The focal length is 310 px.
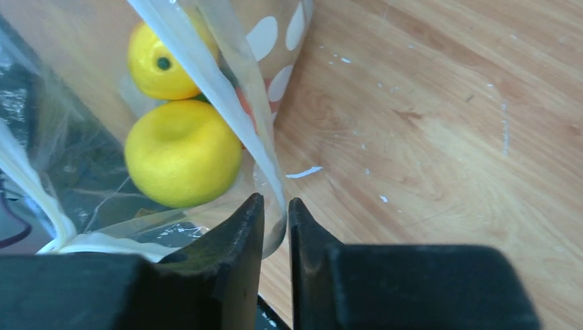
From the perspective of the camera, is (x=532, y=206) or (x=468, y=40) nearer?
(x=532, y=206)

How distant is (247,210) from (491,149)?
0.205 m

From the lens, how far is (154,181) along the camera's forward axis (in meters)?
0.175

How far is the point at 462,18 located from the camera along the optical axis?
0.806ft

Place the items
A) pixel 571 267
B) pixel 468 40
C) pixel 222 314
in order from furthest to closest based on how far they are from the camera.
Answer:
pixel 468 40
pixel 571 267
pixel 222 314

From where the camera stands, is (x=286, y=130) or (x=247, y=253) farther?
(x=286, y=130)

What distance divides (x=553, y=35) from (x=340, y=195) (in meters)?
0.198

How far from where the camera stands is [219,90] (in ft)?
0.391

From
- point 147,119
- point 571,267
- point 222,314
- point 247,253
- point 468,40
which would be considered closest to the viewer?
point 222,314

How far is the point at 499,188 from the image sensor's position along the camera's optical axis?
227 millimetres

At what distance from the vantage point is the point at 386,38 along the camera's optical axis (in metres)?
0.261

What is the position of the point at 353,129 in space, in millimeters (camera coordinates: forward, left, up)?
(262, -53, 30)

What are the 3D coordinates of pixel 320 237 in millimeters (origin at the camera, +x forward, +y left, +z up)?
(91, -9, -22)

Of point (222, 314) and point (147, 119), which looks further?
point (147, 119)

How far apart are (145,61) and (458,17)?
239mm

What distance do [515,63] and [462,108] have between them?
0.050 meters

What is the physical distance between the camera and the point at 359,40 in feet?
0.880

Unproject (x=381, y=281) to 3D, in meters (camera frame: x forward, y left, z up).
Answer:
(0.032, -0.009, -0.012)

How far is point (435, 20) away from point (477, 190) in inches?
5.58

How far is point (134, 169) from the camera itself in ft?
0.583

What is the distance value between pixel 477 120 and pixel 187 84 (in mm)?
213

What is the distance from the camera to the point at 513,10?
0.773 ft

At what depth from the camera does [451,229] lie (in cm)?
23.3
